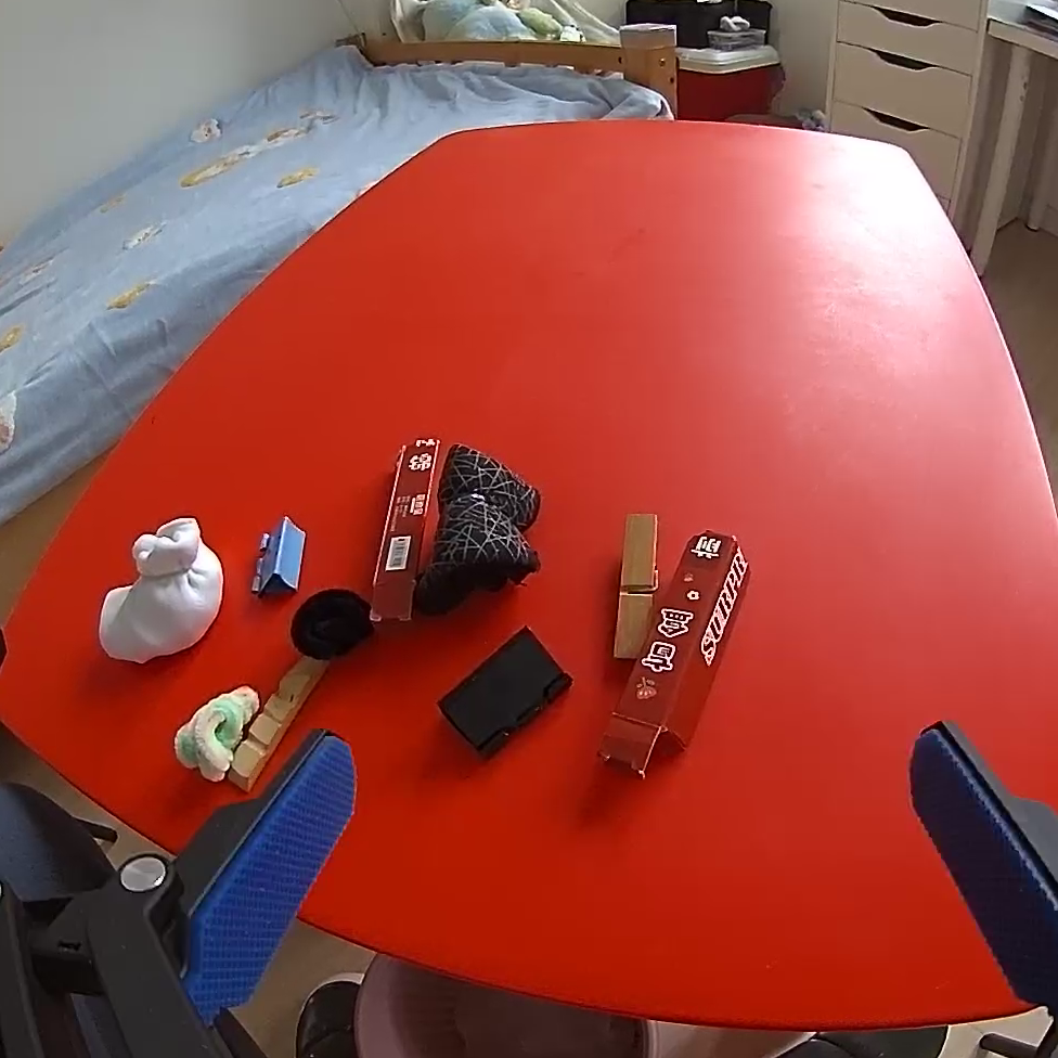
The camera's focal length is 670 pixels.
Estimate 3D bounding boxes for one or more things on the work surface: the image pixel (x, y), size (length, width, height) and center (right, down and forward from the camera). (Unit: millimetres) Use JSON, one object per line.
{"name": "black rectangular box", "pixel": [518, 681], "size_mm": [40, 21, 15], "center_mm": [-8, 56, 217]}

